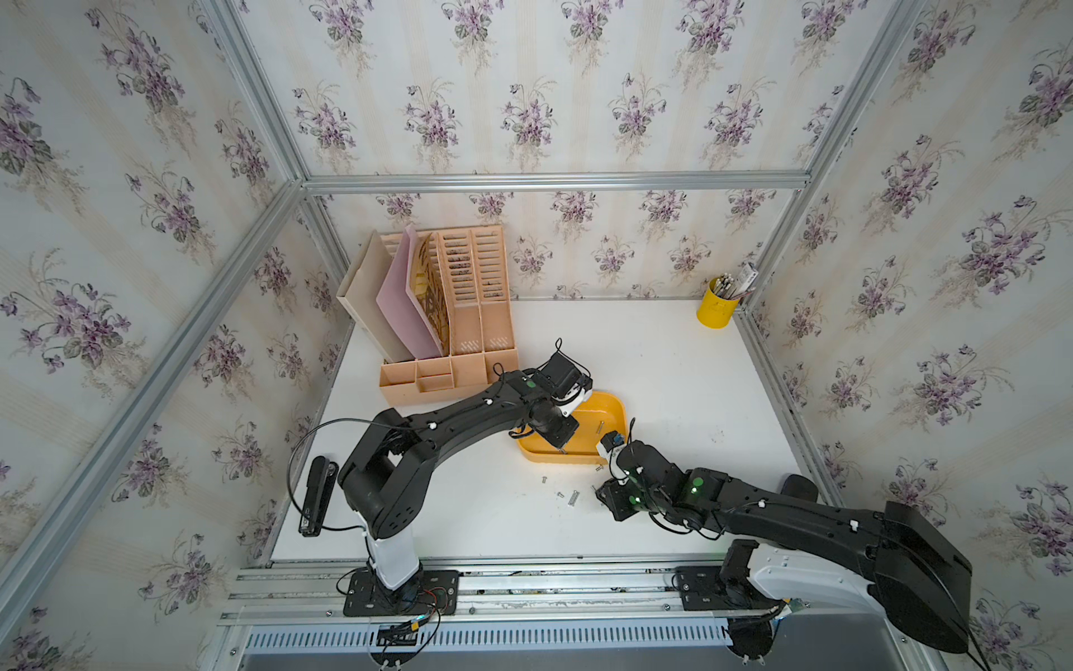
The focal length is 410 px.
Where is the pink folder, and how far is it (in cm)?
(408, 324), 95.1 cm
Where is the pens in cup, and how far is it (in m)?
(736, 288), 1.092 m
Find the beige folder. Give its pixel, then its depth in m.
(361, 289), 0.848 m
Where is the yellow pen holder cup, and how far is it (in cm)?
(715, 310), 111.5 cm
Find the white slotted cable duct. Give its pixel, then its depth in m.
(254, 644), 0.701 m
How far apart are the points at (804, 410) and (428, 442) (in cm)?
98.0
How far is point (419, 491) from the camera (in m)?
0.47
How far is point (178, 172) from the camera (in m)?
0.65
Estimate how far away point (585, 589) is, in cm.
76.3
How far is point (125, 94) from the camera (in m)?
0.57
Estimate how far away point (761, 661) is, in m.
0.69
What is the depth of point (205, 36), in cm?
70.2
